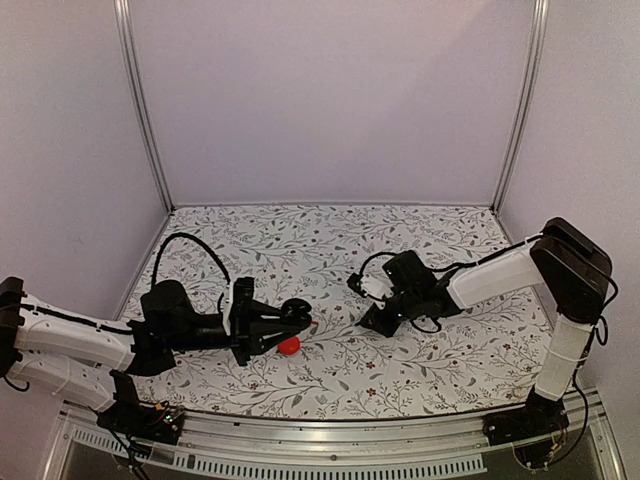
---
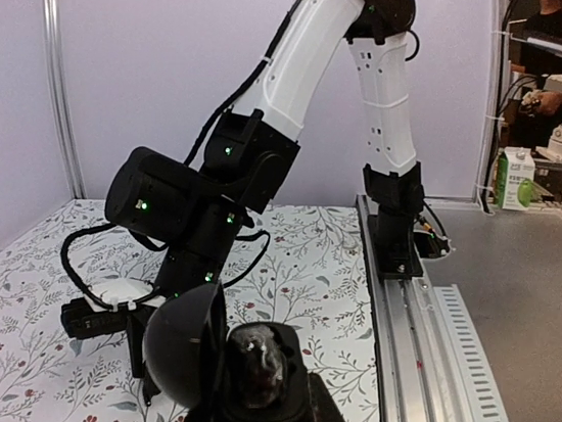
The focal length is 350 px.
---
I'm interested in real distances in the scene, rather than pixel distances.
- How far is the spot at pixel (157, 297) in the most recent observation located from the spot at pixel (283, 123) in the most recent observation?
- 19.5 centimeters
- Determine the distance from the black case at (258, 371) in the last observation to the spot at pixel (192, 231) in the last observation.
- 24.7 centimeters
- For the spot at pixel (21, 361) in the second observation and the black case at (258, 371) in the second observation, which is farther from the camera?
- the spot at pixel (21, 361) in the second observation
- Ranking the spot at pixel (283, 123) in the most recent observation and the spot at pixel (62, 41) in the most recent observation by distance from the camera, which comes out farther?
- the spot at pixel (62, 41) in the most recent observation
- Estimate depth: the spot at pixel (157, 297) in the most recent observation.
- 29.2 centimeters
